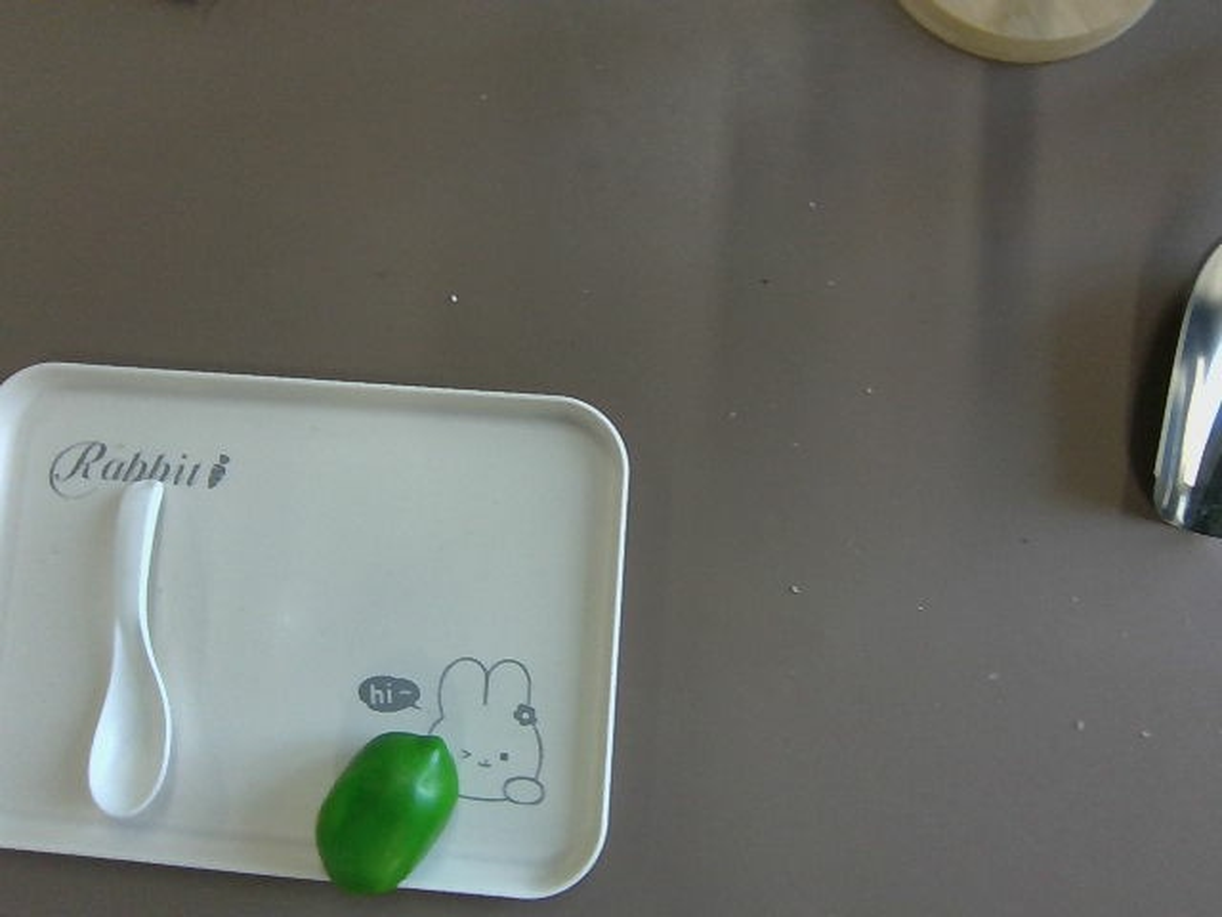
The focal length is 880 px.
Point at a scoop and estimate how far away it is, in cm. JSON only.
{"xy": [128, 755], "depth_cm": 39.8}
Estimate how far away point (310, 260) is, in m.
0.423
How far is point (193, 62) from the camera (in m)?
0.435
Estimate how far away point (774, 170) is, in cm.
42.0
